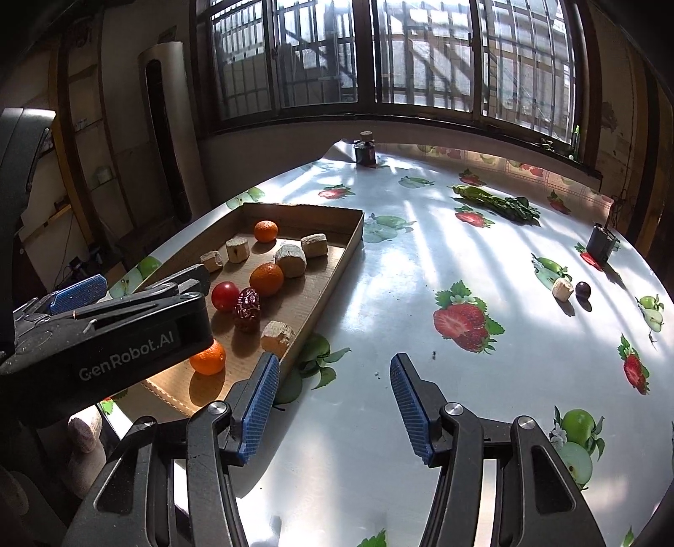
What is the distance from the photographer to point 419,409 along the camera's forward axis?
7.8 centimetres

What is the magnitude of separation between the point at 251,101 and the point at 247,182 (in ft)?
2.227

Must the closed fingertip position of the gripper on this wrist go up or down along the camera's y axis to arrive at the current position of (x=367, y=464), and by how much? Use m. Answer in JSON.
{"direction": "down", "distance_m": 0.077}

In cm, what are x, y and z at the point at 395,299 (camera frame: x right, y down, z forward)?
(6.3, 0.9, 25.4)

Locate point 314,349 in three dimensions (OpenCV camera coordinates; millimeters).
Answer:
(-16, 50, 215)

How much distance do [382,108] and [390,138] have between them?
0.778ft

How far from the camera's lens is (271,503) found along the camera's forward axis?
120 mm

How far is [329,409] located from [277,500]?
0.078m

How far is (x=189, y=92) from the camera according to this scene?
1313mm

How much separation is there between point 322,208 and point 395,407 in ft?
0.895

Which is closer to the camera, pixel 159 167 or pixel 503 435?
pixel 503 435

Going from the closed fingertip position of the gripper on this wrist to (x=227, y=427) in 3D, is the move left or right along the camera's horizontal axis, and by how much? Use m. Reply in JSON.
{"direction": "left", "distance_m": 0.036}

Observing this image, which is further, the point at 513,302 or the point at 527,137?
the point at 527,137

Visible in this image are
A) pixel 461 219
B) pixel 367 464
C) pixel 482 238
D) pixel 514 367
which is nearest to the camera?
pixel 367 464

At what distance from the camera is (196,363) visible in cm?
17.9

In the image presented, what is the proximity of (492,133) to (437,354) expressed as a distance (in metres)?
1.284

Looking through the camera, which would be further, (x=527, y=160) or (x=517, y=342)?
(x=527, y=160)

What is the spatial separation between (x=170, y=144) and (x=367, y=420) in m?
1.979

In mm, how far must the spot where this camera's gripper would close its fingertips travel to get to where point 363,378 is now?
73

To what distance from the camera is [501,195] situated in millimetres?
492

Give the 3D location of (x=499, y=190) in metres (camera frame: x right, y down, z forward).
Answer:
(0.422, -0.253, 0.520)

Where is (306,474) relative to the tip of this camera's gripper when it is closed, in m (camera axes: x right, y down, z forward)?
(-0.018, 0.083, 0.007)

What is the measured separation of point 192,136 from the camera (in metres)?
1.477

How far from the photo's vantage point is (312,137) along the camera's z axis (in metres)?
1.336

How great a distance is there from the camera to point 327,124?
125.2 centimetres

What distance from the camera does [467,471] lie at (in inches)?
1.86

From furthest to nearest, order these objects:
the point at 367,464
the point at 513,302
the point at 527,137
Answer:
the point at 527,137 → the point at 513,302 → the point at 367,464
